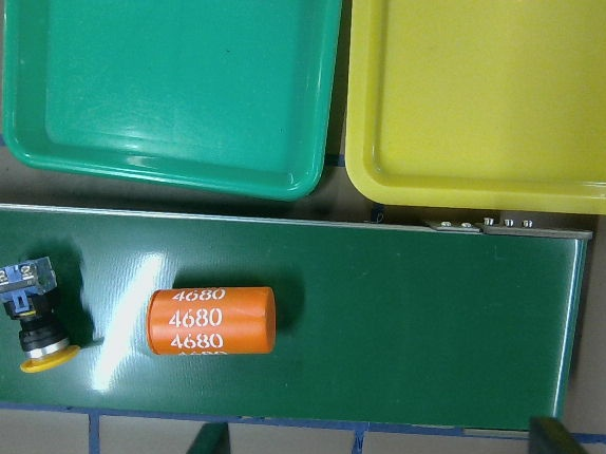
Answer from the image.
**If I drag the orange cylinder @ [219, 319] straight toward the yellow cap @ [55, 359], which way does it move in the image, right or left?**
left

**In the camera image, the orange cylinder @ [219, 319] is absent from which side of the yellow cap @ [55, 359]: left or right?**
left

